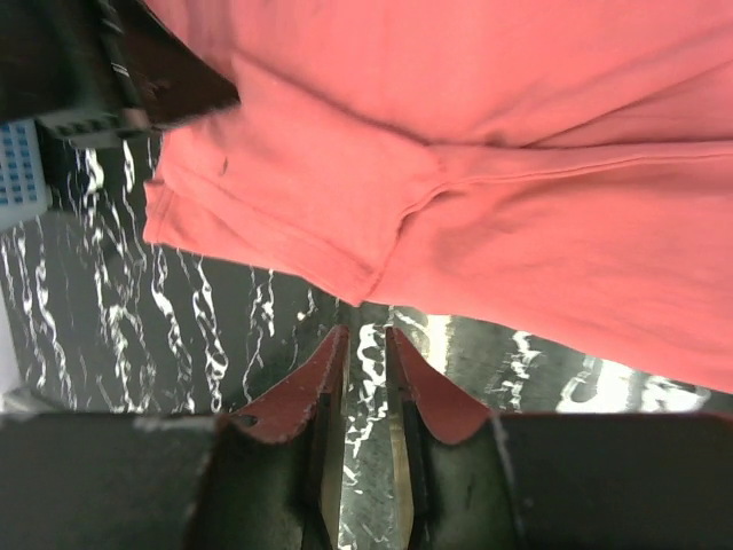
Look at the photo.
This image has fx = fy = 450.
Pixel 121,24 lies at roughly 221mm from the camera.
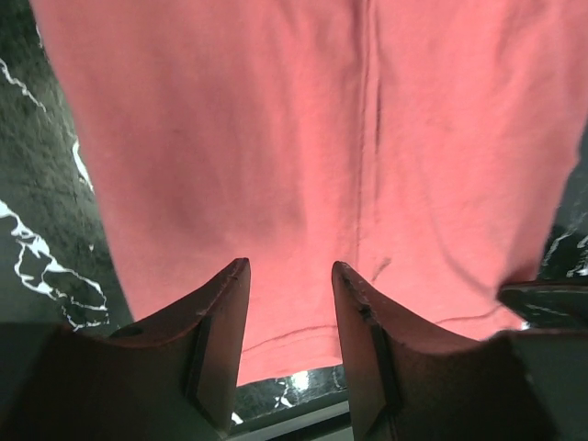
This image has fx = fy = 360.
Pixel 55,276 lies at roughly 157mm from the camera.
